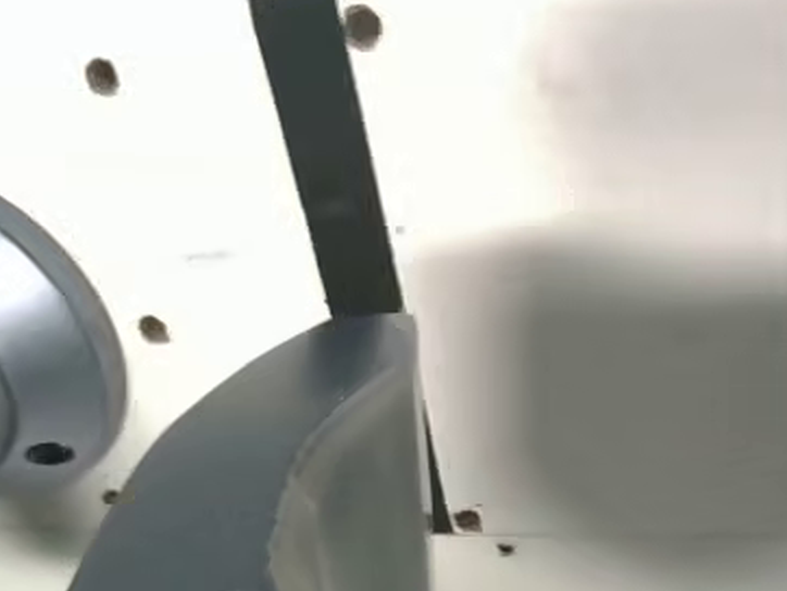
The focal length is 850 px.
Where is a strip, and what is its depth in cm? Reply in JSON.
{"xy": [329, 153], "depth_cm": 19.5}
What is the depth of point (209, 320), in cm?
22.8
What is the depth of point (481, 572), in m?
0.26
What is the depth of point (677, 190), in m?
0.18
